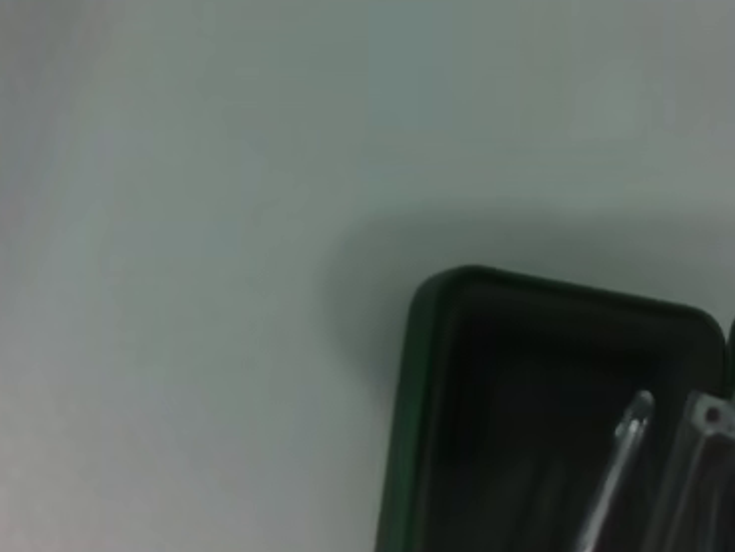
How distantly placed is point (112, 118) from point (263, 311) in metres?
0.045

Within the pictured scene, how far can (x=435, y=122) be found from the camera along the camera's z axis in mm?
244

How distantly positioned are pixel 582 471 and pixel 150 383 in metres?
0.083

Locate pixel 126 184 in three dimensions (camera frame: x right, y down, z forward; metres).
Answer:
(-0.044, -0.017, 0.221)

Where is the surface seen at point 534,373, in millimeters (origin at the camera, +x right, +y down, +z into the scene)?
(32, 19, 230)

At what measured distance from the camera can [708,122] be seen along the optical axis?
10.45 inches

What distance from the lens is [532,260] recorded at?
0.248m

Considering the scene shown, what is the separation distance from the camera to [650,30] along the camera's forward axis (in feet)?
0.862

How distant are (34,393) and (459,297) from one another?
0.078 meters

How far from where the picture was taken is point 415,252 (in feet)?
0.783

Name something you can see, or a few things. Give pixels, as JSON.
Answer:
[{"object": "clear glasses", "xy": [726, 423]}, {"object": "open green glasses case", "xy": [419, 543]}]

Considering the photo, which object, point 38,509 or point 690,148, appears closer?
point 38,509

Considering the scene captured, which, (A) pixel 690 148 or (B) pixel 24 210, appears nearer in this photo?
(B) pixel 24 210

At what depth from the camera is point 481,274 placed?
0.230 metres

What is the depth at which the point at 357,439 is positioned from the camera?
0.231 m

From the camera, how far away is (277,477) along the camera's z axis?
0.225m
